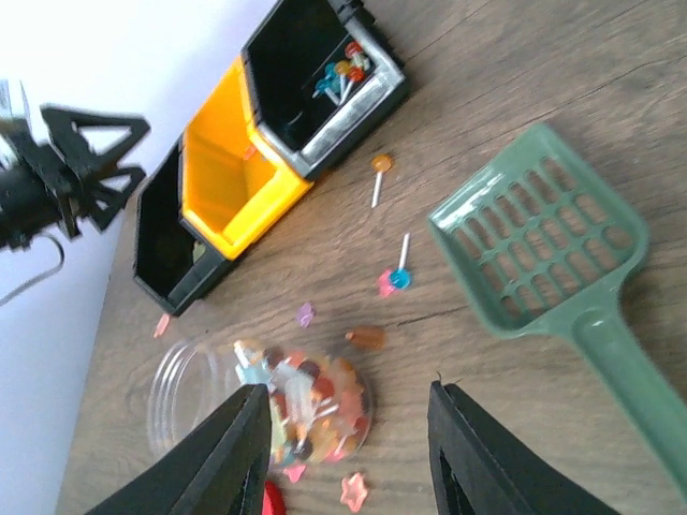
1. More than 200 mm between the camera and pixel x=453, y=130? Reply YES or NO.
YES
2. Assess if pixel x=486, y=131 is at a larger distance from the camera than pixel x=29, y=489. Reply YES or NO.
NO
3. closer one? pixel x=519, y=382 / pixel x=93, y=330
Pixel x=519, y=382
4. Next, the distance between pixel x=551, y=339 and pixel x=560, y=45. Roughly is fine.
186 mm
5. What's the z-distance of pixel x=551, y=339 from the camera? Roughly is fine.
219 mm
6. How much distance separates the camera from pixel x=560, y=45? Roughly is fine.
263 mm
